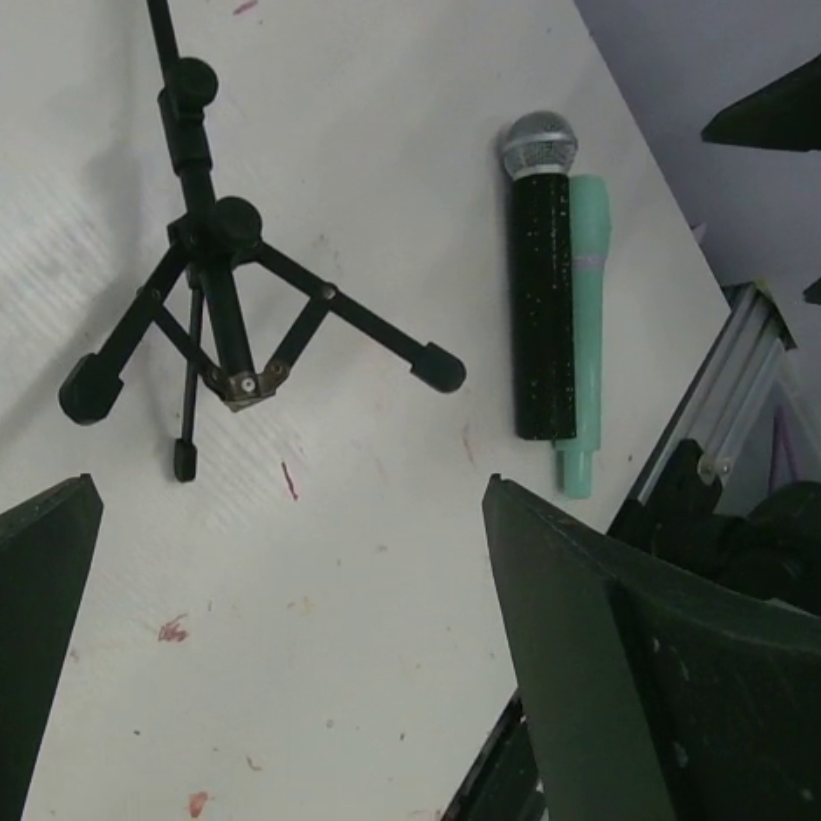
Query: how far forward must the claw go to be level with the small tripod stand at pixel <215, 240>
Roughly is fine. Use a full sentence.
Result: Depth-wise, along the approach, the small tripod stand lies in front of the fingers by 151 mm.
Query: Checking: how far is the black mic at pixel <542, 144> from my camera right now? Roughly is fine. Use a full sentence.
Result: The camera sees the black mic at pixel <542, 144> at a depth of 465 mm.
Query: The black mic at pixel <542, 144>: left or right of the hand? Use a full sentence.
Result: Relative to the end effector, the black mic at pixel <542, 144> falls on the right.
